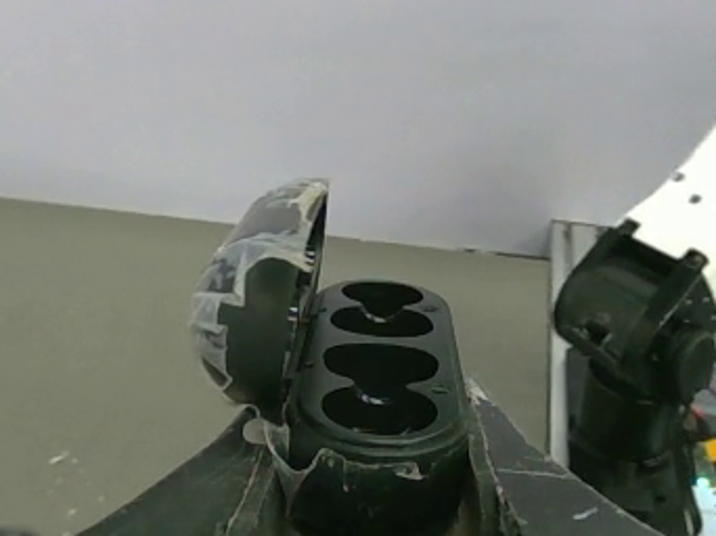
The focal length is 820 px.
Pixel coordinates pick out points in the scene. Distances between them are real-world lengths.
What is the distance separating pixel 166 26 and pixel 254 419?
2.372ft

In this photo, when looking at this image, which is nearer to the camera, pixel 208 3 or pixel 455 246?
pixel 208 3

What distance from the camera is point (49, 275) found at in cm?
71.9

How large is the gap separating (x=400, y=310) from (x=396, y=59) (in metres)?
0.636

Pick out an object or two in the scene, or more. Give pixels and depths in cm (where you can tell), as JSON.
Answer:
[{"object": "lid", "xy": [252, 285], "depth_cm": 11.4}, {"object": "open case", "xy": [371, 394]}]

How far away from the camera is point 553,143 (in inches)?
30.02

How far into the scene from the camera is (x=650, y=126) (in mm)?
742

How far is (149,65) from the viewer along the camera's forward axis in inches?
31.47

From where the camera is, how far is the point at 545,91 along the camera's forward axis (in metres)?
0.738

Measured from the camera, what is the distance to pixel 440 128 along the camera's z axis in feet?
2.534

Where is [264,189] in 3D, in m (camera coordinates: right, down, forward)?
(-0.095, -0.080, 0.842)

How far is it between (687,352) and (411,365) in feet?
1.150

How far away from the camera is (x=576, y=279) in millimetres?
471

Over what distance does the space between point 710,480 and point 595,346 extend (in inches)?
5.80

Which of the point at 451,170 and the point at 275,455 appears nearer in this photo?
the point at 275,455

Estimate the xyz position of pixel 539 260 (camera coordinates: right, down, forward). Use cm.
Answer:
(16.8, -0.6, 75.6)

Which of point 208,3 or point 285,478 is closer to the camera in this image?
point 285,478

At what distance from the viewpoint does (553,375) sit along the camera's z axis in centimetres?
60.8
